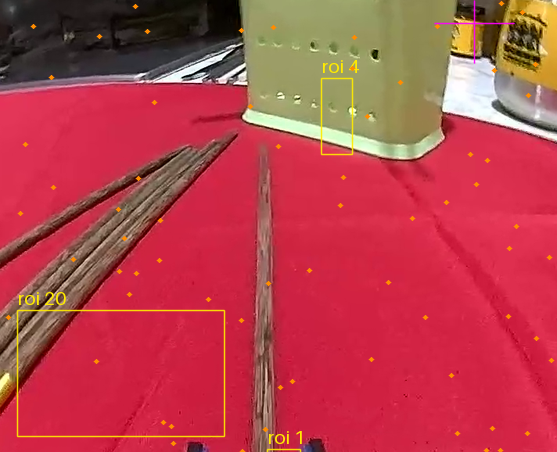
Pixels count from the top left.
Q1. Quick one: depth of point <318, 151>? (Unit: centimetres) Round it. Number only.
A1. 31

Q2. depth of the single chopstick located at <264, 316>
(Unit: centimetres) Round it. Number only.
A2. 17

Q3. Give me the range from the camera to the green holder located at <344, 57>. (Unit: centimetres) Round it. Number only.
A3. 29

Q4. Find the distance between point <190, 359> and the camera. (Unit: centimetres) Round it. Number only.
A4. 16

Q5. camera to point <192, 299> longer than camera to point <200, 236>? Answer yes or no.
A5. No.

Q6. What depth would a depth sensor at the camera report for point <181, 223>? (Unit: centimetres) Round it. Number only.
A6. 23

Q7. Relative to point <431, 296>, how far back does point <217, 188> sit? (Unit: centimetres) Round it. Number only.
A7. 8

